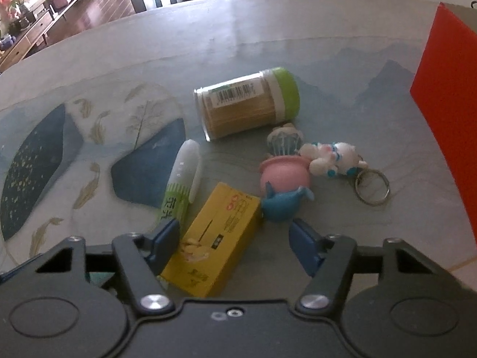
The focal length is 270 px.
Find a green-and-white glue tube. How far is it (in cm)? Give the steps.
Pixel: (182, 187)
Endpoints: (167, 182), (196, 191)
Size in the image = sqrt((196 - 167)^2 + (191 - 182)^2) = 30 px
Actual size: about 2.2 cm
Depth = focal length * actual size / size in the image = 270 * 2.2 / 30 = 19.8 cm
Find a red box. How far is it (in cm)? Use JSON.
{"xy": [468, 130], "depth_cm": 15.2}
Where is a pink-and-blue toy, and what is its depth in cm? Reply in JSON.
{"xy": [285, 183], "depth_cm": 16.6}
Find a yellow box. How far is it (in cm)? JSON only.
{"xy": [215, 240], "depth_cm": 14.8}
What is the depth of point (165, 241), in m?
0.110
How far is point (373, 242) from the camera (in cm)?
16.2
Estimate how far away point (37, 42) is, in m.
2.139
